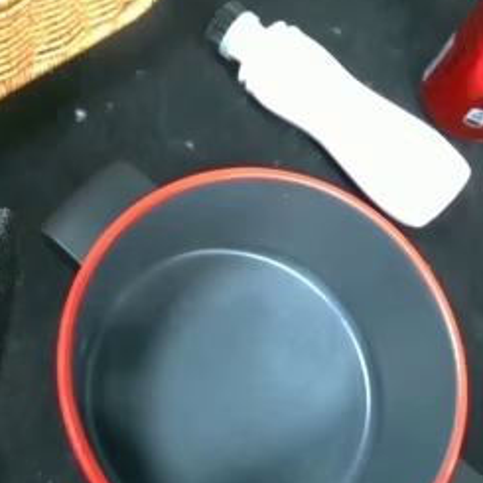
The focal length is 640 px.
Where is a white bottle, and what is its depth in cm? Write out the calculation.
Pixel: (401, 160)
Opposite edges: (225, 8), (446, 203)
Size in the image = sqrt((446 - 225)^2 + (203 - 8)^2) = 295 px
Actual size: about 14.8 cm
Depth = focal length * actual size / size in the image = 640 * 14.8 / 295 = 32.1 cm
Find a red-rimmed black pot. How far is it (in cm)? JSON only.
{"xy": [265, 395], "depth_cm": 28.3}
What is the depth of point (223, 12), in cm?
32.9
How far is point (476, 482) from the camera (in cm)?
22.4
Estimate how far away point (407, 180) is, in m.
0.305
